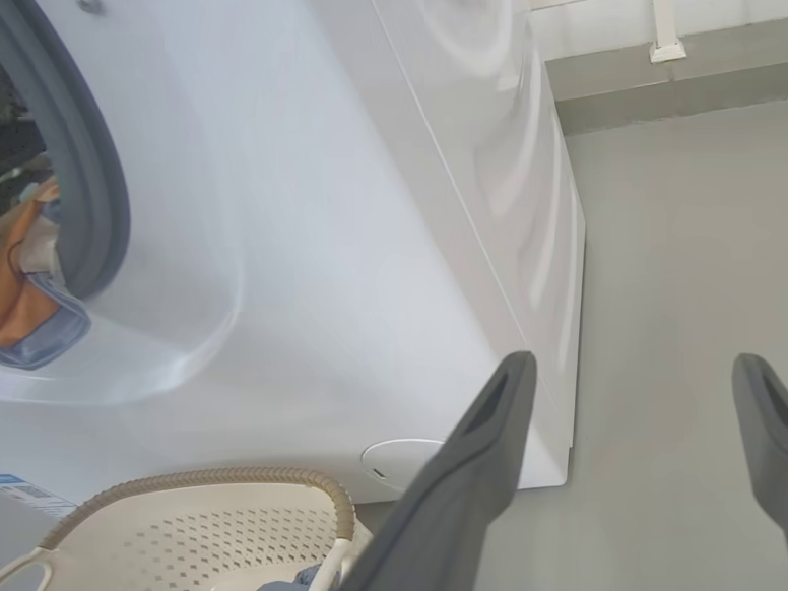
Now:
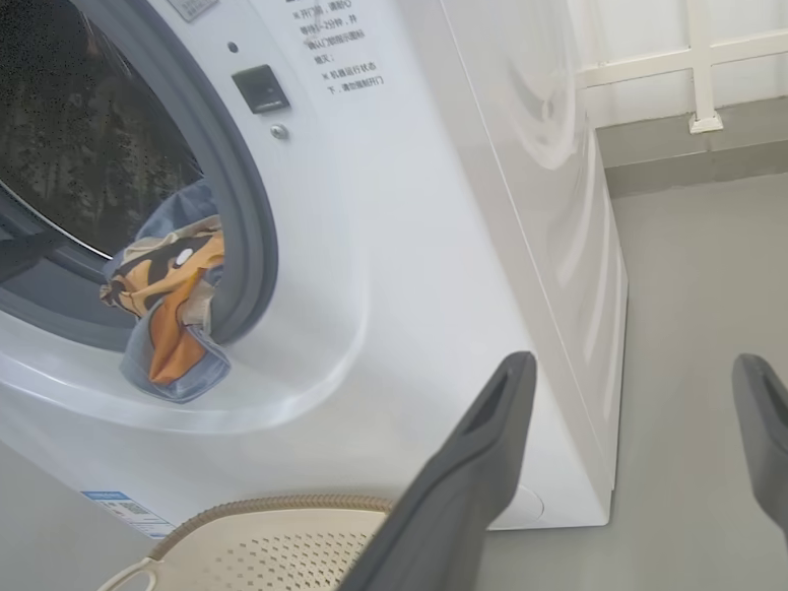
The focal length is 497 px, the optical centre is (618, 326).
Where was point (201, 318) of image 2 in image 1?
[47, 264]
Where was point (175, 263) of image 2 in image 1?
[17, 200]
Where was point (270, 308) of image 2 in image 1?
[130, 249]
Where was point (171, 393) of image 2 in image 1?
[16, 357]
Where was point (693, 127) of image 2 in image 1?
[653, 55]
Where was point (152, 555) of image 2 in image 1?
[44, 545]
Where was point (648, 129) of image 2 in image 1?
[605, 59]
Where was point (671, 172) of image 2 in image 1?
[631, 105]
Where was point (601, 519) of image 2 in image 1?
[558, 479]
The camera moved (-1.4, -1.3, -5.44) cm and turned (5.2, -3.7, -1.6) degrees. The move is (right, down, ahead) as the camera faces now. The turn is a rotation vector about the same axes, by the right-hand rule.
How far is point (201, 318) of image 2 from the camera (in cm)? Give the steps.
Same point in image 1: (47, 264)
Lens distortion: too large to triangulate
Depth by eye ≈ 35.5 cm
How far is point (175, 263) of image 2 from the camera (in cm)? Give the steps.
Same point in image 1: (17, 200)
Lens distortion: too large to triangulate
Depth by eye ≈ 38.7 cm
